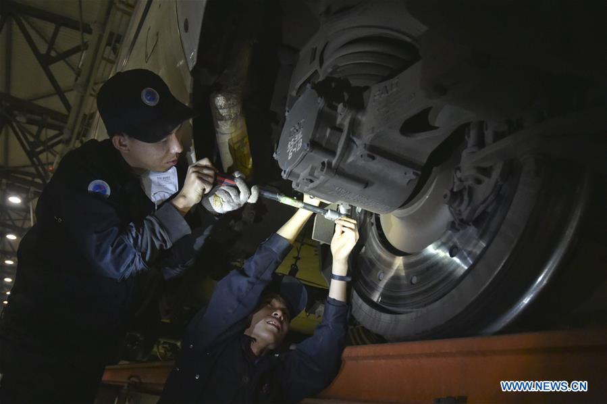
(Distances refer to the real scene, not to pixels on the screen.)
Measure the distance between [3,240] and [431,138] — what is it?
11.0 metres

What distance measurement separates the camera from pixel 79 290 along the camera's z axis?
113 centimetres

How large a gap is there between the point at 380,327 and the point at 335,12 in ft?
2.70

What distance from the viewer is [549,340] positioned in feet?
1.99

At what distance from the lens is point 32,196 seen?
6.67 metres

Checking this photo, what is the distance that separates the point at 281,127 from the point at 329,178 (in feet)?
1.66

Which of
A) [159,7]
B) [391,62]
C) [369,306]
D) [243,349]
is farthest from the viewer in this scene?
[159,7]

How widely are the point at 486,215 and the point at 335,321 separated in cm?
62

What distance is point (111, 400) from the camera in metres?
2.01

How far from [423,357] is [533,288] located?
0.83 feet

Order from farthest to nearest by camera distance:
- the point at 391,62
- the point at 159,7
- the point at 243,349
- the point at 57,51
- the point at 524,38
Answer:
the point at 57,51
the point at 159,7
the point at 243,349
the point at 391,62
the point at 524,38

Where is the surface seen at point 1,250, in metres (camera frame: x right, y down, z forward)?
(-6.87, 1.11, 9.24)

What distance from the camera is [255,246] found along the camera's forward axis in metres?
1.88

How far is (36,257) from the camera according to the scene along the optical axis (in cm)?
115

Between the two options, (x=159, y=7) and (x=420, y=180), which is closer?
(x=420, y=180)

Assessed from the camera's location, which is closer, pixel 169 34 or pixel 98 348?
pixel 98 348

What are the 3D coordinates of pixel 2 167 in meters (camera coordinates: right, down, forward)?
(-5.09, -0.58, 6.87)

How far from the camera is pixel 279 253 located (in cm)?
140

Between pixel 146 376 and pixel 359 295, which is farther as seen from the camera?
pixel 146 376

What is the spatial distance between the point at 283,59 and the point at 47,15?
4566 mm

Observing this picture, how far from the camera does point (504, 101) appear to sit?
746 mm

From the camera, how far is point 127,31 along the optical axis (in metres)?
3.20

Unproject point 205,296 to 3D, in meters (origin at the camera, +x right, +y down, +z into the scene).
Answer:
(-0.51, 0.50, 2.14)
